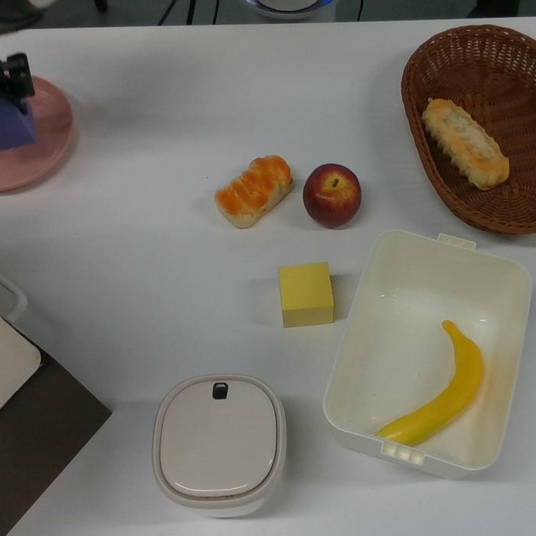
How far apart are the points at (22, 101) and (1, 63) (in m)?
0.078
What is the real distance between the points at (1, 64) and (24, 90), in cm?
4.7
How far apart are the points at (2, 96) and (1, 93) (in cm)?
0.8
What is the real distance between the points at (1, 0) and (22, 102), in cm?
26.9
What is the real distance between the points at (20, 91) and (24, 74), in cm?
5.2
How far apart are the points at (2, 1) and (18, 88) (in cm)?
24.1
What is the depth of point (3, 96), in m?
0.848
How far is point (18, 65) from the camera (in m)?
0.820
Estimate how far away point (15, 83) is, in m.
0.868
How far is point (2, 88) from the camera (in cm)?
84.8
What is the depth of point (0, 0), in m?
0.641
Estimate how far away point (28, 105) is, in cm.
90.2
